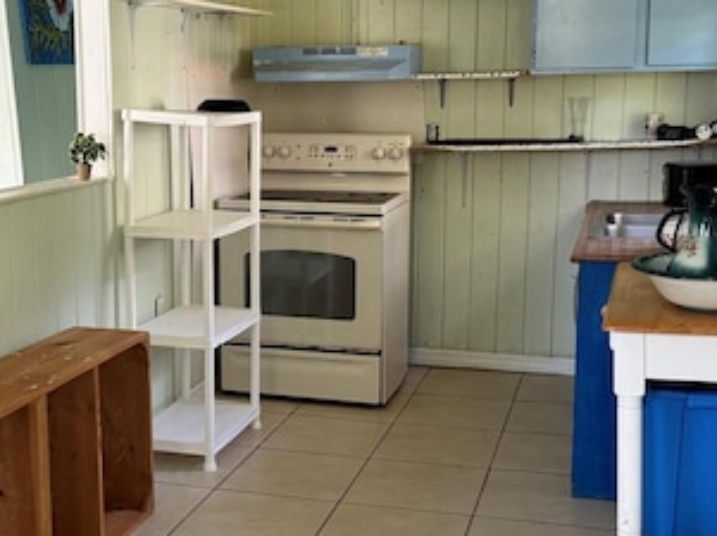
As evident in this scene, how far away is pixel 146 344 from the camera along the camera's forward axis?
3292 mm

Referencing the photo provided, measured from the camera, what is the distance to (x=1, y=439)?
2.72 m

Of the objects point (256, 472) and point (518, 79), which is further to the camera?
point (518, 79)

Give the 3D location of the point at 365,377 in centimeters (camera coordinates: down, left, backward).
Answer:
(46, -3, -440)

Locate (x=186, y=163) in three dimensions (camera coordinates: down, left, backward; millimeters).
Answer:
(-417, 684, -4107)

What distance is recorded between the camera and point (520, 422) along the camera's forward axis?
4295 millimetres

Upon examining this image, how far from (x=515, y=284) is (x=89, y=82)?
7.49 ft

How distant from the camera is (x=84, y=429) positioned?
9.79 ft

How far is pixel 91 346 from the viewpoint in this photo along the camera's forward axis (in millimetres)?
3088

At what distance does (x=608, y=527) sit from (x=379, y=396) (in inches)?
52.6

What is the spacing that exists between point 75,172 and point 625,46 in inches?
87.8

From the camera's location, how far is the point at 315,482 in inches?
143

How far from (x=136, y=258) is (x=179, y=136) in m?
0.55

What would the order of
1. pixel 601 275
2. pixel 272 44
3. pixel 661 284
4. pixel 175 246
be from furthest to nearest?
pixel 272 44 → pixel 175 246 → pixel 601 275 → pixel 661 284

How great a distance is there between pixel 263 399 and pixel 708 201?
7.14 feet

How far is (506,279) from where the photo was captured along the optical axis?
493cm

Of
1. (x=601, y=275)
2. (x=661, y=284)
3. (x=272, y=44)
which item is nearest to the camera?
(x=661, y=284)

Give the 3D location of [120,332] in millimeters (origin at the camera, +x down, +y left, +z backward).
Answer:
(204, 756, -3265)

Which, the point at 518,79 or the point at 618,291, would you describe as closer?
the point at 618,291

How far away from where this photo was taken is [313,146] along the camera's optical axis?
15.9ft

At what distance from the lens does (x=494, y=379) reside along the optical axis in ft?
16.0

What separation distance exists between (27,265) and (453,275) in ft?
7.88

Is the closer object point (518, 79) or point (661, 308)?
point (661, 308)
